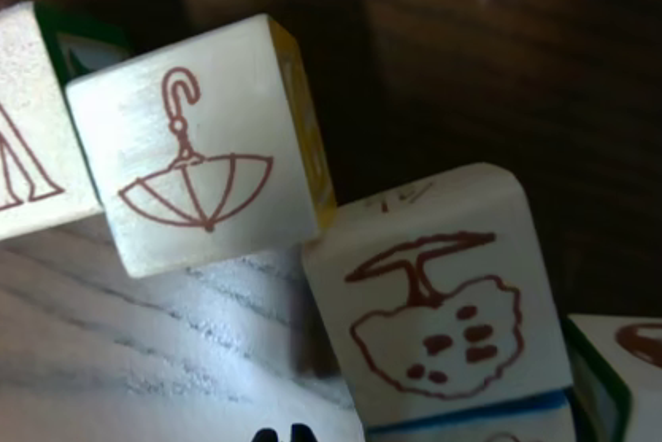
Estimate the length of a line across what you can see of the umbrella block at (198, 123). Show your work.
Real size ~ 2.9 cm
Edges: (173, 46), (242, 254)
Size in the image = sqrt((242 - 173)**2 + (254 - 46)**2) = 219 px
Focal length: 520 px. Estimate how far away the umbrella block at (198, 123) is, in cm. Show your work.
Distance = focal length * real size / size in the image = 520 * 2.9 / 219 = 6.9 cm
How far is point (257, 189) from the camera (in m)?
0.070
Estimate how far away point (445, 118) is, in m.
0.090
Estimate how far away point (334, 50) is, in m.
0.090
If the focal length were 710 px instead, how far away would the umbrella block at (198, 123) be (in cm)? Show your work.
Distance = focal length * real size / size in the image = 710 * 2.9 / 219 = 9.4 cm
